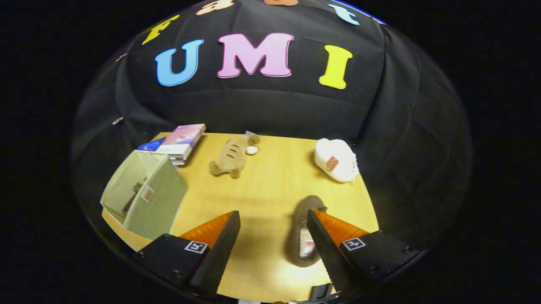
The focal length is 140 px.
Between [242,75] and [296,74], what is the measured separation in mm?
259

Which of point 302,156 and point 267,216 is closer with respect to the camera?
point 267,216

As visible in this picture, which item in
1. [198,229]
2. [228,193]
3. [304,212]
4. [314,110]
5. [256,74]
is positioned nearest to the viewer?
[198,229]

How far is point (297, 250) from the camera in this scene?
22.8cm

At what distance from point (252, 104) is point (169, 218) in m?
0.68

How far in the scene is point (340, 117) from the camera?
71.6 cm

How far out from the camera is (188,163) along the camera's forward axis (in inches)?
20.46

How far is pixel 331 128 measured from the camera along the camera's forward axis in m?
0.77

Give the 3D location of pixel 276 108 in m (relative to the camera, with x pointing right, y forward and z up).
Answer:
(0.013, 0.683, 0.295)

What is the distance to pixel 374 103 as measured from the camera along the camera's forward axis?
0.62 meters

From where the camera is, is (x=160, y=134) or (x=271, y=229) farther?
(x=160, y=134)

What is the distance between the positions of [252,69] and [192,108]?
1.384ft

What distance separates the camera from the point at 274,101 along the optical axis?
65.7 centimetres

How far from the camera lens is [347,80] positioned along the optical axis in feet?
1.81

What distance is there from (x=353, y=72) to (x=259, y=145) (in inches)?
26.97

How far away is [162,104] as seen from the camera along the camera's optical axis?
598mm

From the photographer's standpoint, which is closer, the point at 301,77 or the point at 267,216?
the point at 267,216

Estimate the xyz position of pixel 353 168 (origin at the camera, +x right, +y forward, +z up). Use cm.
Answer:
(26.9, 41.8, -4.4)

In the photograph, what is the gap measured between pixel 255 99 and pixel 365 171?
83.9 centimetres

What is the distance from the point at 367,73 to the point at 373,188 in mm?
801

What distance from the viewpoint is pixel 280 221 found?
1.123 ft

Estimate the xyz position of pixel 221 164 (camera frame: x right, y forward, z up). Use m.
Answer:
(-0.178, 0.447, -0.025)

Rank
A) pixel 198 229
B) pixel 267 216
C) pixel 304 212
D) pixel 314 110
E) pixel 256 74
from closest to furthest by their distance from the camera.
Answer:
1. pixel 198 229
2. pixel 304 212
3. pixel 267 216
4. pixel 256 74
5. pixel 314 110
